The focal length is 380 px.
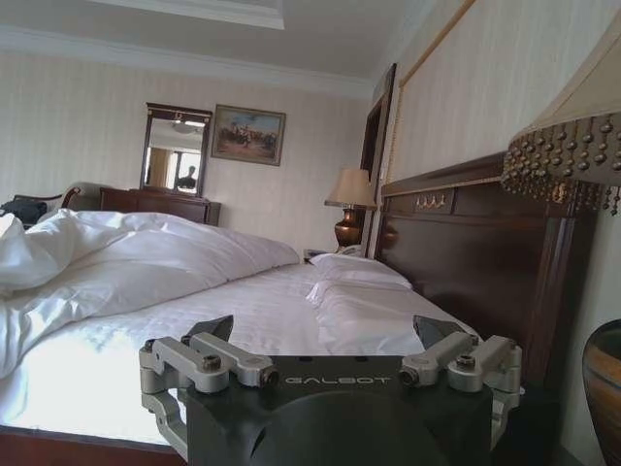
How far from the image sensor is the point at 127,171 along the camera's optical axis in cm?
437.4

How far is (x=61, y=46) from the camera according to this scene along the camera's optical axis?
4.255 metres

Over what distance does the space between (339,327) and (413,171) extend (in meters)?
1.458

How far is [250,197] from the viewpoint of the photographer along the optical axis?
442.9 cm

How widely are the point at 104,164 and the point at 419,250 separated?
3.940 metres

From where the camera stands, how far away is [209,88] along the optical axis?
432.4cm

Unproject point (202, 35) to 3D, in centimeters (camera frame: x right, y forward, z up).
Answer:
(-101.7, 371.1, 196.9)

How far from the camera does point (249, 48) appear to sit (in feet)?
12.736

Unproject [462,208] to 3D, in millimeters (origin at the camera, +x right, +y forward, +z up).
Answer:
(582, 1407, 101)

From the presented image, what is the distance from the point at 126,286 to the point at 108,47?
4270mm

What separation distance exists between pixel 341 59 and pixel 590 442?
3.826 metres

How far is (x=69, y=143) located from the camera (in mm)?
4336

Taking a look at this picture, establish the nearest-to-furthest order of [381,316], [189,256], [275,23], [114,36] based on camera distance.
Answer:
1. [381,316]
2. [189,256]
3. [275,23]
4. [114,36]

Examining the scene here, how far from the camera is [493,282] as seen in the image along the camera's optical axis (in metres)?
1.135

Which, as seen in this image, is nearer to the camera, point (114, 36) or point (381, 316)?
point (381, 316)

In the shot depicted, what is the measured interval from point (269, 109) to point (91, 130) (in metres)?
2.056

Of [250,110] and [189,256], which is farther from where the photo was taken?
[250,110]

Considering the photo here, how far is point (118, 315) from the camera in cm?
105.9

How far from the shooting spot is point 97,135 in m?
4.337

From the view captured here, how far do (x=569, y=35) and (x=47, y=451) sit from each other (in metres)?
1.615

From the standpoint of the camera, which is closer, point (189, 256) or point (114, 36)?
point (189, 256)

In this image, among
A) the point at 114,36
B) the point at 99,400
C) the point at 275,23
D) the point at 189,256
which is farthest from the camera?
the point at 114,36

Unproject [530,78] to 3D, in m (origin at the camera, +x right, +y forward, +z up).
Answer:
(0.680, 1.138, 0.476)
